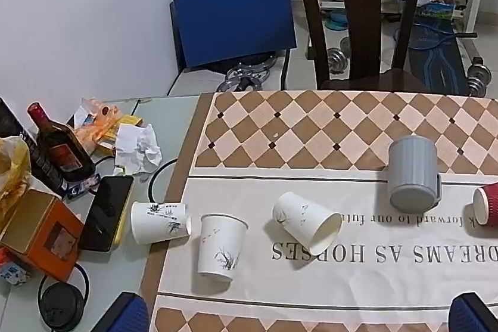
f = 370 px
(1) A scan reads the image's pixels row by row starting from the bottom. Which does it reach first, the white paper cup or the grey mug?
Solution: the white paper cup
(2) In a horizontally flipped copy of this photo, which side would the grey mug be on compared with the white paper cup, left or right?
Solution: left
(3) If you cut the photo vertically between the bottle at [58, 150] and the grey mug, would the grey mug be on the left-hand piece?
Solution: no
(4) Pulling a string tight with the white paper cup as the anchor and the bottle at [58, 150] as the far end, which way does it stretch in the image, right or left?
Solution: left
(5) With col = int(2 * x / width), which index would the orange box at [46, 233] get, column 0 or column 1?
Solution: column 0
